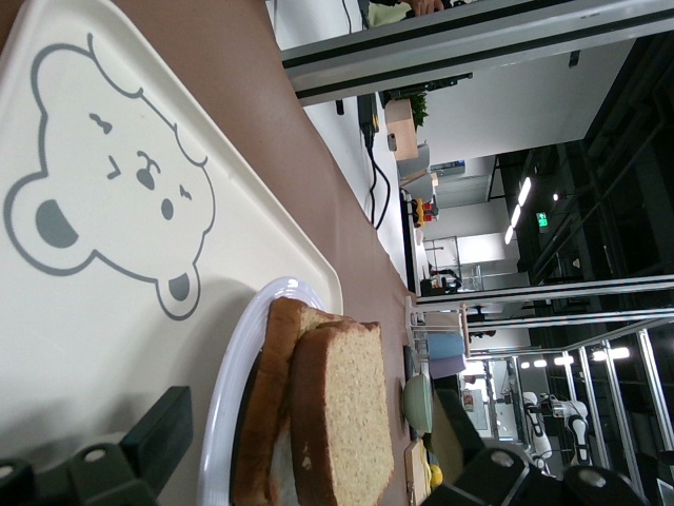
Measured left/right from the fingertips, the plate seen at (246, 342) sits 0.03m left.
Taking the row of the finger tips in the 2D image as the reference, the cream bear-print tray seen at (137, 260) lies above it.
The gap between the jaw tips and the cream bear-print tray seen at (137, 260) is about 0.10m.
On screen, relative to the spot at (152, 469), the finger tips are higher.
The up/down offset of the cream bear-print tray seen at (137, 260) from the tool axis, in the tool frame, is 0.06m up.
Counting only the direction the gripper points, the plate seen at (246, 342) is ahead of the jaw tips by 0.03m.
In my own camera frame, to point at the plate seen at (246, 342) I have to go up.
